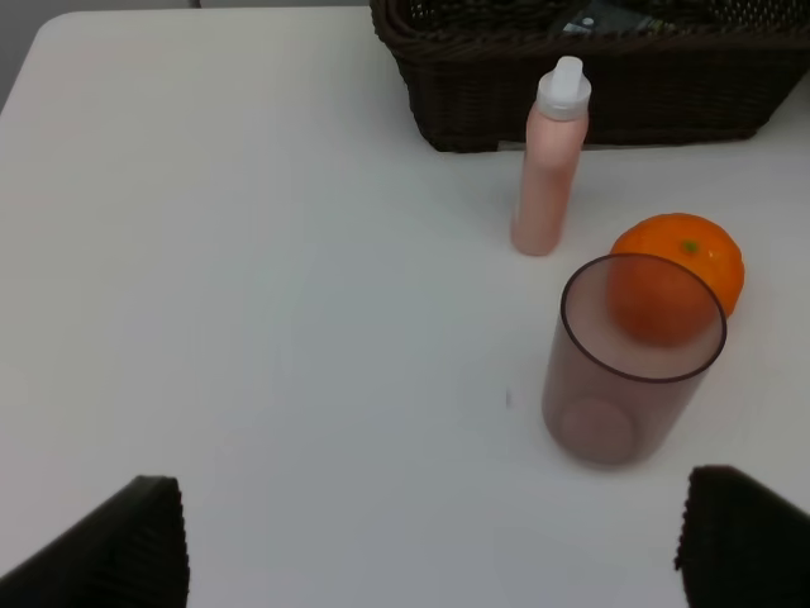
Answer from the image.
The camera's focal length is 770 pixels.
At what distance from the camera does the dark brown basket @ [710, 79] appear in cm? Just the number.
48.4
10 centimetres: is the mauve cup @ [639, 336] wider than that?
no
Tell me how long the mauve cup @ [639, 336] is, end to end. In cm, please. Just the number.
10.5
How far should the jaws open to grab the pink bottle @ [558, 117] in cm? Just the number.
2.9
